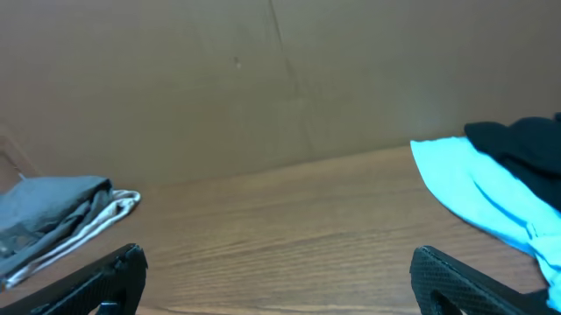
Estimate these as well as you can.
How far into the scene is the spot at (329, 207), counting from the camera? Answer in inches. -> 19 inches
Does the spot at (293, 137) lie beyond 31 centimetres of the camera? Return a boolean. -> true
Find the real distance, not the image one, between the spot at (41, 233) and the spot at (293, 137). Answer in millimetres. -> 546 millimetres
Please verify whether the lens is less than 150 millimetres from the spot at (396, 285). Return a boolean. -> false
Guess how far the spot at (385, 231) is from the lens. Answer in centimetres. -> 39 centimetres
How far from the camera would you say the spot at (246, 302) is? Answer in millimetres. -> 347 millimetres
